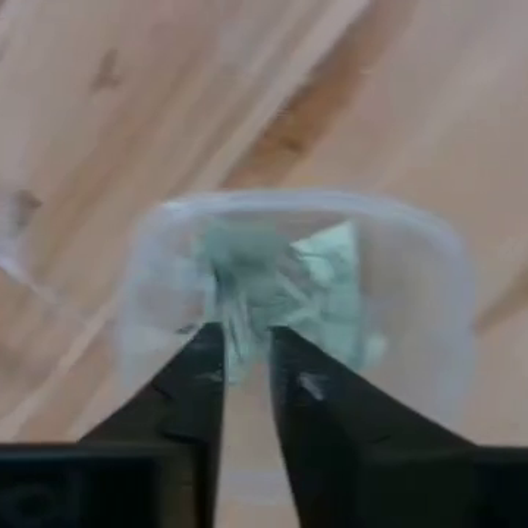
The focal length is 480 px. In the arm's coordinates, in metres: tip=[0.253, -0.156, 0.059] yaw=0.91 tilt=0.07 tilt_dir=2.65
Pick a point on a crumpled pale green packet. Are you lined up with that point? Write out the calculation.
Crumpled pale green packet: at (241, 286)
Spot straight below the gripper: (241, 278)
Offset right in the picture ≈ 0.000 m
Offset up in the picture ≈ -0.003 m
Picture right, in the arm's axes = (cos(yaw), sin(yaw)) = (cos(0.91), sin(0.91)) = (0.614, 0.790)
Picture up, in the arm's axes = (-sin(yaw), cos(yaw)) = (-0.790, 0.614)
Move = offset right × picture right + offset up × picture up = 0.000 × (0.614, 0.790) + (-0.003) × (-0.790, 0.614) = (0.002, -0.002) m
New position = tip + move = (0.253, -0.156) + (0.002, -0.002) = (0.255, -0.158) m
Distance to move = √(0.002² + (-0.002)²) = 0.003 m
Lined up (within 0.02 m)? 0.003 < 0.02, so yes
